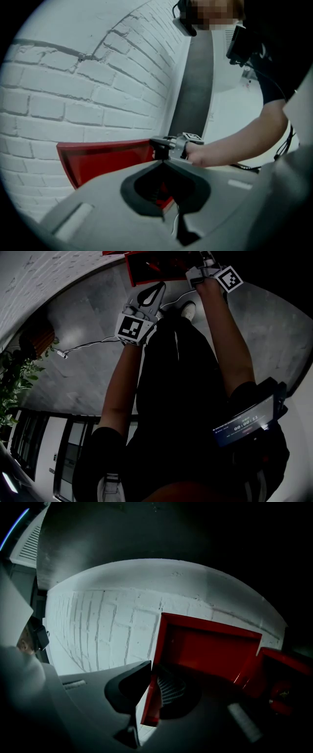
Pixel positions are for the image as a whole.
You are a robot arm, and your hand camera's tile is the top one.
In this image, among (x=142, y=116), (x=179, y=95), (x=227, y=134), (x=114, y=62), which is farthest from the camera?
(x=227, y=134)

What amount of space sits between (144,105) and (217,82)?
3.257m

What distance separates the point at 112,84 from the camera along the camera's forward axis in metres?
0.195

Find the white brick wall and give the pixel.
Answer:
(73, 88)

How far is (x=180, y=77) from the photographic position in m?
0.439

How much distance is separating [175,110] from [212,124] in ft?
8.335

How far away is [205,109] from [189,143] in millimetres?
258

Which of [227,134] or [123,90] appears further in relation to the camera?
[227,134]

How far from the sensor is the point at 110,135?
232mm

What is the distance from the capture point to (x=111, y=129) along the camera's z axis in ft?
0.763

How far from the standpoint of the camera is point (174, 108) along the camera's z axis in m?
0.460

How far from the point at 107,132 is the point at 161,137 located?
7.72 inches

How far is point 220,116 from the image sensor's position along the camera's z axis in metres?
2.119

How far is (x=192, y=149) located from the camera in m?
0.185

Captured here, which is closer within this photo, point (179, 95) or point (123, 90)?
point (123, 90)

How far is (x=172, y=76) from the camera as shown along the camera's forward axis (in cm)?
40.4

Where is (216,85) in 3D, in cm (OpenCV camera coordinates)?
(230.6, -157.4, 229.0)

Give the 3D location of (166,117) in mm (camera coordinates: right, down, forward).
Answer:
(50, -44, 454)
